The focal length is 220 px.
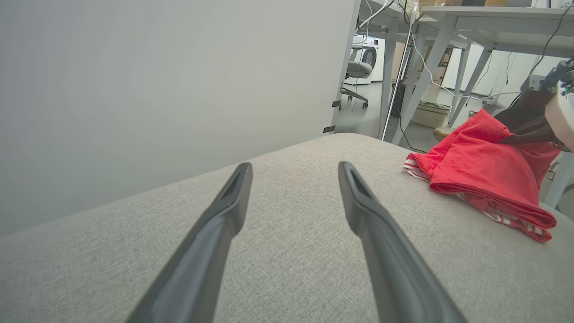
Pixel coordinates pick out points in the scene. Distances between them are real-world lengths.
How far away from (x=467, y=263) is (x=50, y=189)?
2.068 ft

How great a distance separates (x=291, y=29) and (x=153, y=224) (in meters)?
0.518

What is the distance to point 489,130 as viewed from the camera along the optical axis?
34.3 cm

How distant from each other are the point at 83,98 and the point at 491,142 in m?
0.672

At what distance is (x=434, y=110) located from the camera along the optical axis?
182.0cm

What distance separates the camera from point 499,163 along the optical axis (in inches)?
12.30

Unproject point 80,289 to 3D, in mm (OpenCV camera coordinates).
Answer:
(-155, 102, 154)

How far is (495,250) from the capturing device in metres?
0.238

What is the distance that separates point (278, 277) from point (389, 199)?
195 mm

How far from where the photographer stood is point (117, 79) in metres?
0.373

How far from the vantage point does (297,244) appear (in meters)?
0.212

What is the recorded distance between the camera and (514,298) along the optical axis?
0.607 ft

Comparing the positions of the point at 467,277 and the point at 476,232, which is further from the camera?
the point at 476,232

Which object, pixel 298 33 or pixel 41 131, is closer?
pixel 41 131

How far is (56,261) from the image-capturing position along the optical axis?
0.173 m

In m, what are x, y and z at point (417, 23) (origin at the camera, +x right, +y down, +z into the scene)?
(0.667, -0.666, 1.098)

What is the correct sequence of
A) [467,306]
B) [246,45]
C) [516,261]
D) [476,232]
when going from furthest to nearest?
[246,45] → [476,232] → [516,261] → [467,306]
